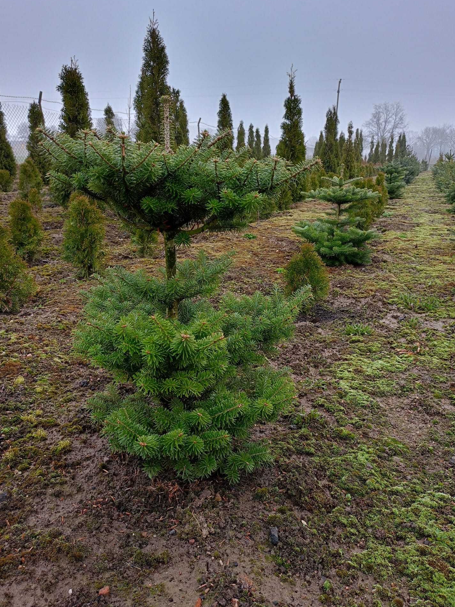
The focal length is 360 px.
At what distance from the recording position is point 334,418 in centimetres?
314

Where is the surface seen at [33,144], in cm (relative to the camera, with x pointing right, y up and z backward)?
(-624, 509, -1161)

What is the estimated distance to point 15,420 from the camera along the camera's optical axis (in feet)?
9.40

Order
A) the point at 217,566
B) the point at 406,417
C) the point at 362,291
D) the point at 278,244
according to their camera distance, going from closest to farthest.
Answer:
1. the point at 217,566
2. the point at 406,417
3. the point at 362,291
4. the point at 278,244

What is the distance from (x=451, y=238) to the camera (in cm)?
896

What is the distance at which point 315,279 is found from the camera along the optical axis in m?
5.06

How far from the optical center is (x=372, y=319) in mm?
5085

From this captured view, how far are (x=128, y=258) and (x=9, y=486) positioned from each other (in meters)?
5.45

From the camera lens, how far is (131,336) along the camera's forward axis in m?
1.80

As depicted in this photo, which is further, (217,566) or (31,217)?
(31,217)

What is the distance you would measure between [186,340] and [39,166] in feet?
50.4

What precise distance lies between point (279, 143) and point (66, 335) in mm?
12410

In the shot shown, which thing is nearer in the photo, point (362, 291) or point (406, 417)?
point (406, 417)

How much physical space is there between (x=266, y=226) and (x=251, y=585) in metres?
9.81

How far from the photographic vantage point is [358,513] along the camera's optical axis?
2.22 meters

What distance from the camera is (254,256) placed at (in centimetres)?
763

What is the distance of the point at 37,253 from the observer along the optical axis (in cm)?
704

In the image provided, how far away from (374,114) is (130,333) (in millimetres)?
93319

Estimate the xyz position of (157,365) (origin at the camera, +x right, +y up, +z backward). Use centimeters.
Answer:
(-35, -30, -178)

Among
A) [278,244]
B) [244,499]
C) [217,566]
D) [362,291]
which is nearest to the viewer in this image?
[217,566]

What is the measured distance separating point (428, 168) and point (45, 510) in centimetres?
6639

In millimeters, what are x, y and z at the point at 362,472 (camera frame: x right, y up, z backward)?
(952, -1189, -2548)

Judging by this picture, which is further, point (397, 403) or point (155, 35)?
point (155, 35)
